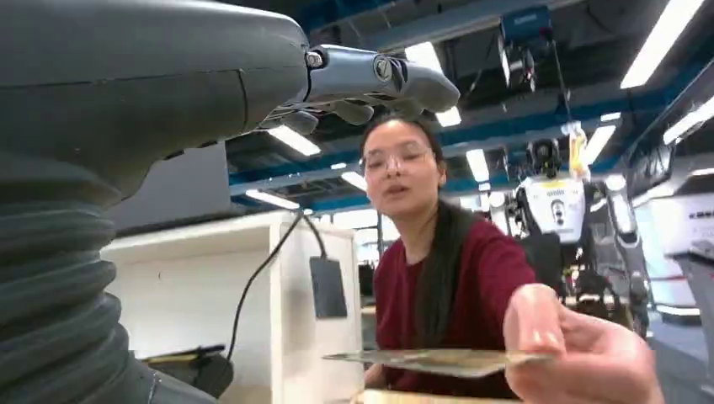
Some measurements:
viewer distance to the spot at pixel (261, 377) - 59 centimeters
